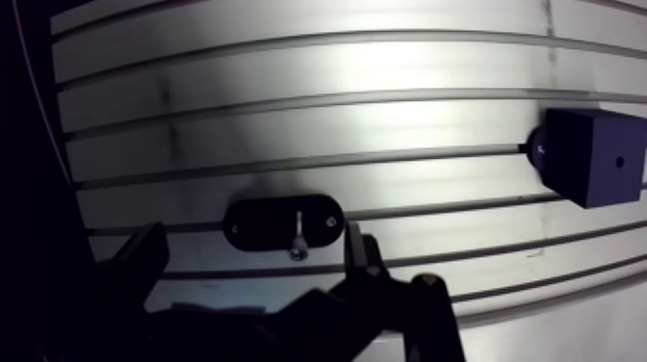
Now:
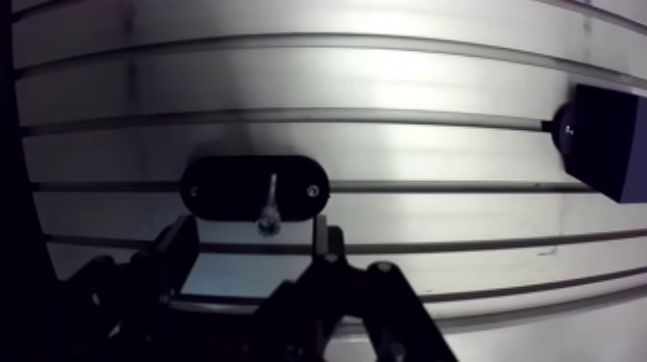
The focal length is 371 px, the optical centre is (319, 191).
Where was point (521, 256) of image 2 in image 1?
[511, 259]
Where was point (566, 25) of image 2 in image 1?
[533, 59]
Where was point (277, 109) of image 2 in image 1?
[296, 158]
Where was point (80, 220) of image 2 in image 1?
hidden
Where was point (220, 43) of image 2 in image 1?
[247, 108]
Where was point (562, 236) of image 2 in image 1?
[547, 239]
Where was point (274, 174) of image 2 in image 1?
[299, 211]
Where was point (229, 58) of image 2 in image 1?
[255, 119]
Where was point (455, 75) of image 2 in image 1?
[439, 117]
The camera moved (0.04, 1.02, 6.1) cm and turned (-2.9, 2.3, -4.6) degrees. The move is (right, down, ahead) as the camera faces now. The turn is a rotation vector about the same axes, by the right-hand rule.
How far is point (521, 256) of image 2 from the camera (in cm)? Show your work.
Match in image 1: (511, 259)
Lens distortion: too large to triangulate
Depth by eye: about 28.2 cm
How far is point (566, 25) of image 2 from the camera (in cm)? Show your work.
Match in image 1: (533, 59)
Lens distortion: too large to triangulate
Depth by eye: about 21.4 cm
